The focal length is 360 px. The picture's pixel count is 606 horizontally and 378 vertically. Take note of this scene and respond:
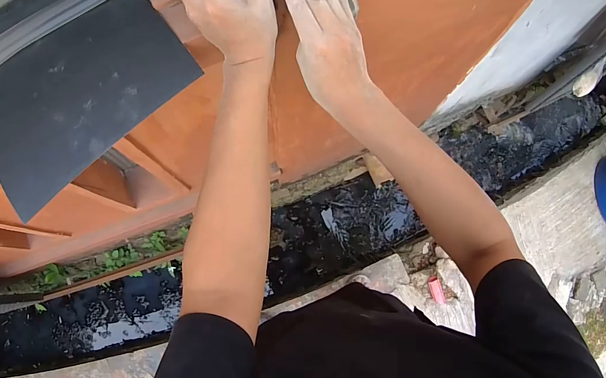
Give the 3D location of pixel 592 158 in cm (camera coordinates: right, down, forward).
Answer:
(168.5, -13.1, 155.4)

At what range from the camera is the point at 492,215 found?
1.196 feet

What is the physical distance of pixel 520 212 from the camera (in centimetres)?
150.1

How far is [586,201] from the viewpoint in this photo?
1.491 metres

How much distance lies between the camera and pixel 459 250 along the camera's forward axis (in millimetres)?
381

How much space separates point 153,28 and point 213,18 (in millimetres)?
113

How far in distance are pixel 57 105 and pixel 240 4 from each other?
0.777ft

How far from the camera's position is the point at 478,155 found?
1912 mm

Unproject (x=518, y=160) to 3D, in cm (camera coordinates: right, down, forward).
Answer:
(134.7, -14.8, 193.4)

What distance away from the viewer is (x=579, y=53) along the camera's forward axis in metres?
1.376

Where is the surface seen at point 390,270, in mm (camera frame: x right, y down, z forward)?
(378, 352, 1490)

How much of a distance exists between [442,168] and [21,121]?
19.37 inches

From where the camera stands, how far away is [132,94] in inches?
13.36

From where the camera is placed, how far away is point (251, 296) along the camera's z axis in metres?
0.331

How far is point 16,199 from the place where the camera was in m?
0.319
